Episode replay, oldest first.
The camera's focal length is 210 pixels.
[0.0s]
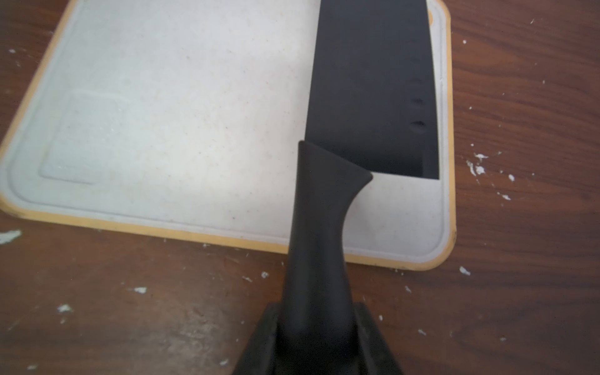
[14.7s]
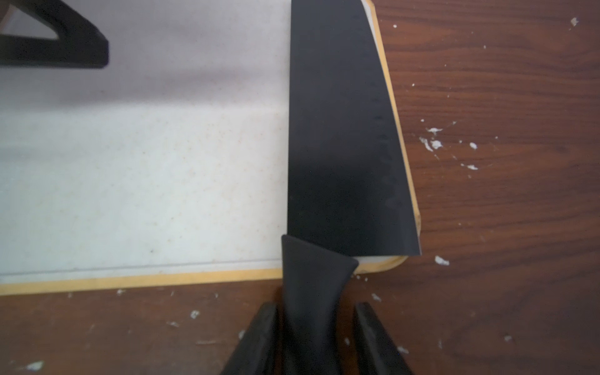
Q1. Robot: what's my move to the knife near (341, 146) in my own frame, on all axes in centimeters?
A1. right 2.0cm, up 5.2cm and forward 6.1cm

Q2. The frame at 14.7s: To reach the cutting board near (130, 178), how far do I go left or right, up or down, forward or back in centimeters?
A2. left 10.1cm, up 3.9cm and forward 4.5cm

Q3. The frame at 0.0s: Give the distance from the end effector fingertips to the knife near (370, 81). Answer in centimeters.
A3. ~13.5cm

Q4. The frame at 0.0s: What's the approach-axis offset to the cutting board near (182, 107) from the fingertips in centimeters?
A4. ~8.2cm

